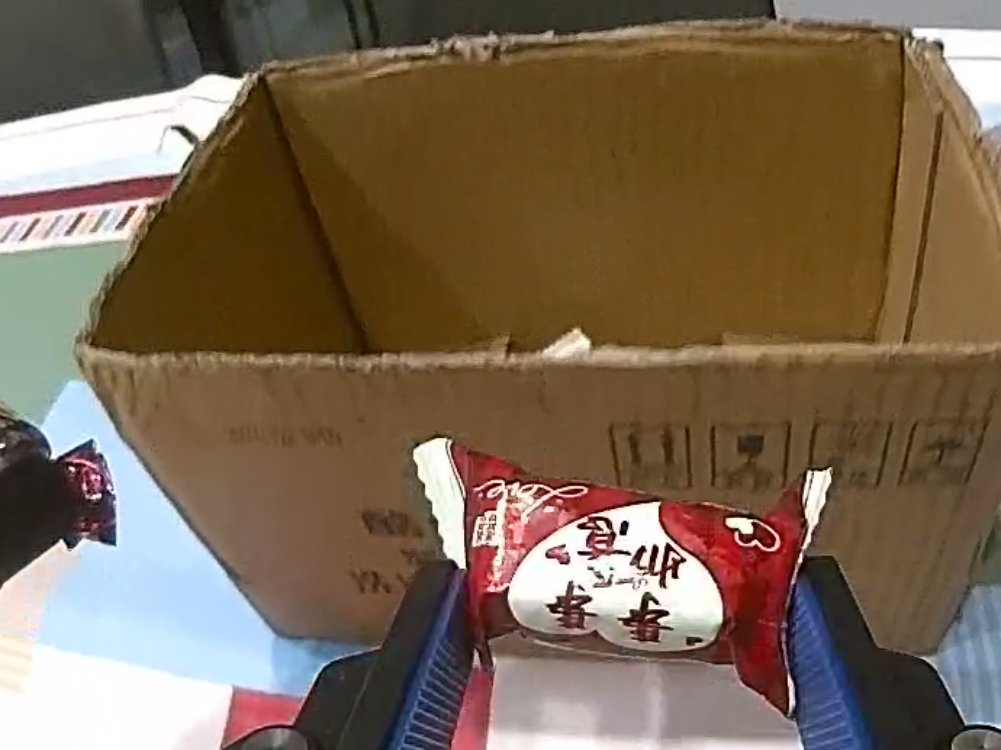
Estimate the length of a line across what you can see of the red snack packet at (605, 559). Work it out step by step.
Actual size ≈ 4.7 cm
Endpoints: (439, 533), (790, 589)
Size in pixels = √((790 - 439)² + (589 - 533)²) = 355 px
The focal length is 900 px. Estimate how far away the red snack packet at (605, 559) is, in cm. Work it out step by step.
Distance from the camera = focal length × actual size / size in pixels = 900 × 4.7 / 355 = 11.9 cm
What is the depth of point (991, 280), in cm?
21.0
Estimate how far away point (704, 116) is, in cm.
29.3
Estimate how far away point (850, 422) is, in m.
0.180
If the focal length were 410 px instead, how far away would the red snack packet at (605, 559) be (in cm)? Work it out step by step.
Distance from the camera = focal length × actual size / size in pixels = 410 × 4.7 / 355 = 5.4 cm
